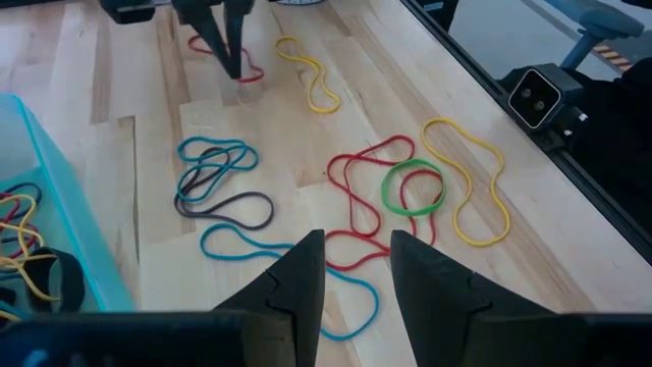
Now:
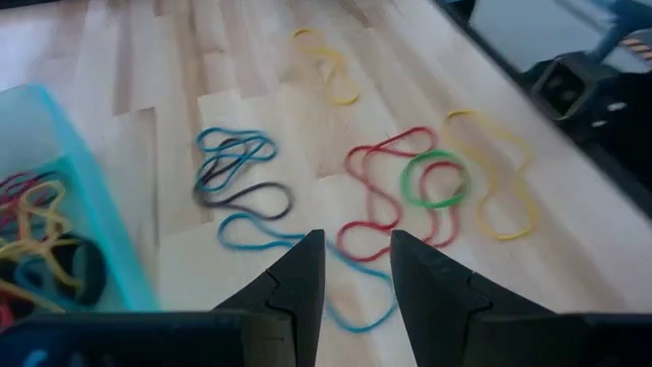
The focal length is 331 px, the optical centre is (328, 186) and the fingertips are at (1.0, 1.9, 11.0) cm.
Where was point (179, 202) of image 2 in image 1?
[160, 212]
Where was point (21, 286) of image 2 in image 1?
out of view
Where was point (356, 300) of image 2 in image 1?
[337, 308]
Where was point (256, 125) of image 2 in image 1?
[238, 134]
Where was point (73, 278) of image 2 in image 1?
[48, 294]
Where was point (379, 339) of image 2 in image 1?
[360, 347]
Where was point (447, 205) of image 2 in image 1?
[426, 212]
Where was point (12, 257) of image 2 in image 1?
out of view
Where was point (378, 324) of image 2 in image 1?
[360, 332]
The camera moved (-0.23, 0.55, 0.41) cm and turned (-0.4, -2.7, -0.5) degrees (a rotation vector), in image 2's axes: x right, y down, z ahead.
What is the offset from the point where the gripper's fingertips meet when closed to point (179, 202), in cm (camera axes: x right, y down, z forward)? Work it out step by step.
In image 1: (160, 212)
Lens distortion: small
Corrected for the turn = (160, 212) rotated by (0.4, 2.7, 0.5) degrees = (179, 208)
Shift in y = 208 - 202 = 6 px, too small to triangulate
Depth by eye ≈ 27.1 cm
Right of the camera = (x - centre x) * depth / focal length = (179 - 328) * 27.1 / 331 = -12.2 cm
Down from the camera = (y - centre y) * depth / focal length = (202 - 186) * 27.1 / 331 = 1.3 cm
Offset = (right, down, depth) - fingertips = (-12.2, 1.3, 27.1) - (1.0, 1.9, 11.0) = (-13.2, -0.6, 16.1) cm
If I closed now, would that point be between the fingertips? no
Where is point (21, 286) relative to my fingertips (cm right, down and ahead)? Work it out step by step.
In image 1: out of view, so can't triangulate
Depth by eye ≈ 21.3 cm
Right of the camera ≈ -20.0 cm
Down from the camera ≈ 6.5 cm
Offset = (right, down, depth) - fingertips = (-20.0, 6.5, 21.3) - (1.0, 1.9, 11.0) = (-21.0, 4.6, 10.3) cm
If I closed now, would that point be between the fingertips? no
